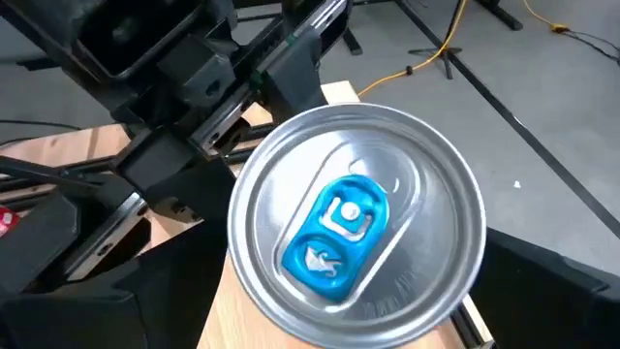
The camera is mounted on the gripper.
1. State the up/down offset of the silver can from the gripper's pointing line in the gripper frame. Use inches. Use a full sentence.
Viewed through the wrist-mounted camera, the silver can is displaced vertically from the gripper's boresight by 1 in up.
